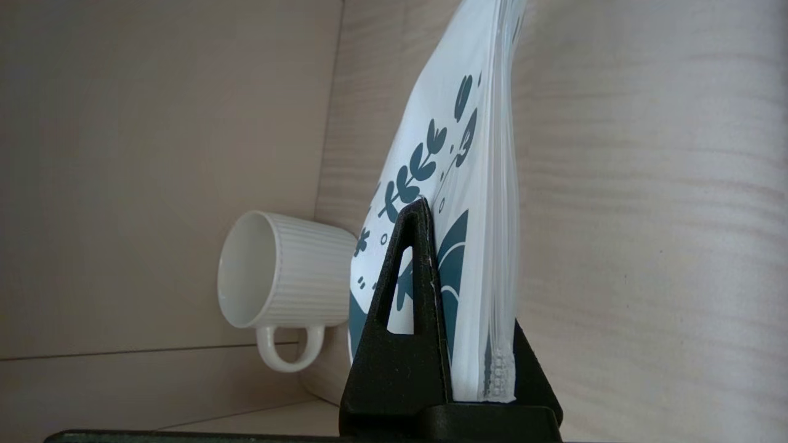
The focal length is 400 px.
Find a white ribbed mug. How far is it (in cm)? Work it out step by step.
Location: (283, 277)
Endpoints: (270, 366), (295, 218)
Apparent size = sqrt((295 - 270)^2 + (366 - 218)^2) = 150 px
Physical size: about 11.6 cm
Depth = focal length * physical size / apparent size = 400 * 11.6 / 150 = 30.9 cm
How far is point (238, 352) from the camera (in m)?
0.358
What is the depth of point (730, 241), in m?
0.203
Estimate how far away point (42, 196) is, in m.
0.265
